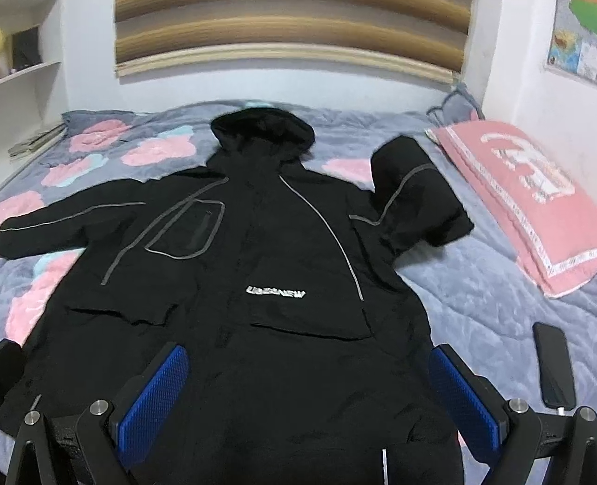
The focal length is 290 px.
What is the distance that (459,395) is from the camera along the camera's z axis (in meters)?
0.074

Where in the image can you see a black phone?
(554, 365)

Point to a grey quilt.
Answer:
[498, 306]

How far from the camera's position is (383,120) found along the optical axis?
94.7 cm

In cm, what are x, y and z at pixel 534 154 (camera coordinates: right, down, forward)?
(67.8, -27.3, 59.2)

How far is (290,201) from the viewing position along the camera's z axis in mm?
535

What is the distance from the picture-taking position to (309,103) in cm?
101.6

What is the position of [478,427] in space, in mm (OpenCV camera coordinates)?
(53, 54, 59)

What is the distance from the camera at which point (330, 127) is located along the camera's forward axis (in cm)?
90.4

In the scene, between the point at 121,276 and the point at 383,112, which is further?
the point at 383,112

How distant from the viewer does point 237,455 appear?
216 mm

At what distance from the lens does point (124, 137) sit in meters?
0.848

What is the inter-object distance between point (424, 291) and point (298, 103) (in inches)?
34.75

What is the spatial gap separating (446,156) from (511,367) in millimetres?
706

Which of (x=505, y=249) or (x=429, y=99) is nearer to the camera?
(x=505, y=249)

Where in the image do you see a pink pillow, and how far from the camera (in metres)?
(540,199), 0.489 metres

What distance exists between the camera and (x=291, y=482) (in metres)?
0.197

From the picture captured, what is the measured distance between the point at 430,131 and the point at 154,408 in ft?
3.503

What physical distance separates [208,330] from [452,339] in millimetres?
323

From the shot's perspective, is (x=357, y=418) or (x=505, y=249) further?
(x=505, y=249)
